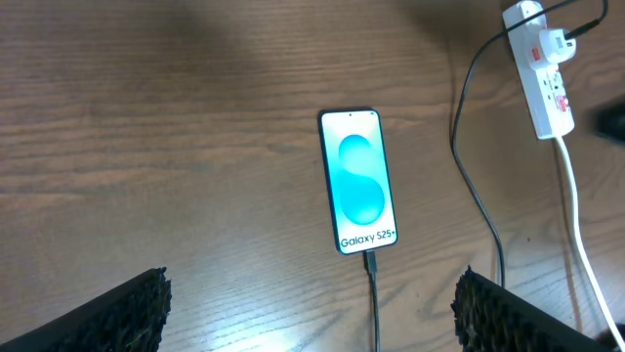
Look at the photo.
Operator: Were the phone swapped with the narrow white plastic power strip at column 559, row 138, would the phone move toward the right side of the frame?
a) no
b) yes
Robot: b) yes
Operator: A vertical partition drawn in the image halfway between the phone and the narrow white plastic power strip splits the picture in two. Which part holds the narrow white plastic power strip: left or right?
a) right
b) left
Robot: a) right
